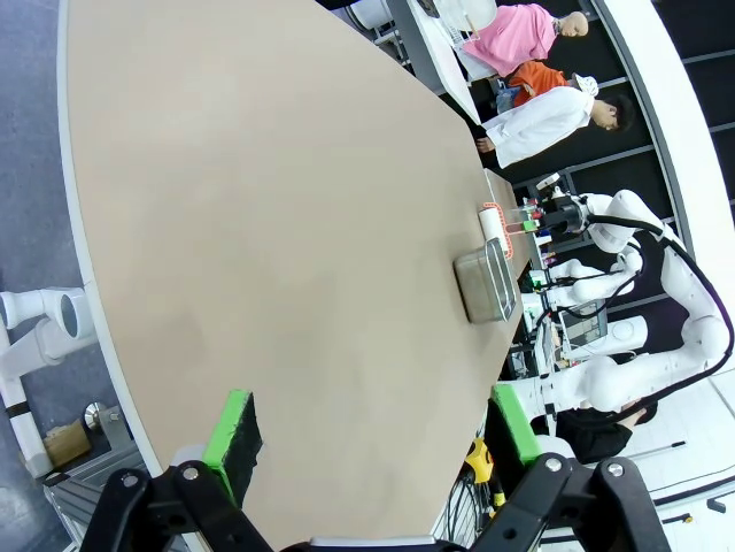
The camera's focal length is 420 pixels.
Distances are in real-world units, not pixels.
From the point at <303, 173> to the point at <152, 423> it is 225 millimeters.
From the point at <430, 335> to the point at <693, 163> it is 4289 millimeters.
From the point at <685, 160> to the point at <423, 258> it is 4210 millimeters.
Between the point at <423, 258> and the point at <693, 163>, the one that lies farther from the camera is the point at <693, 163>.
